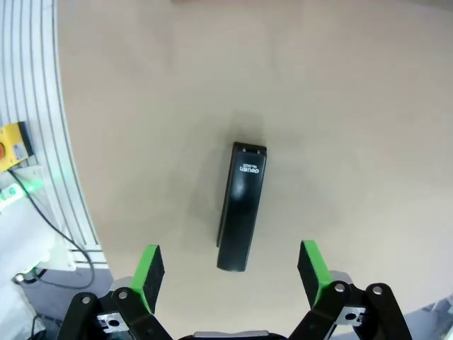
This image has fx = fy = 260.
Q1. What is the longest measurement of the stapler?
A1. 0.118 metres

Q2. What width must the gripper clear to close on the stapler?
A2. 0.030 metres

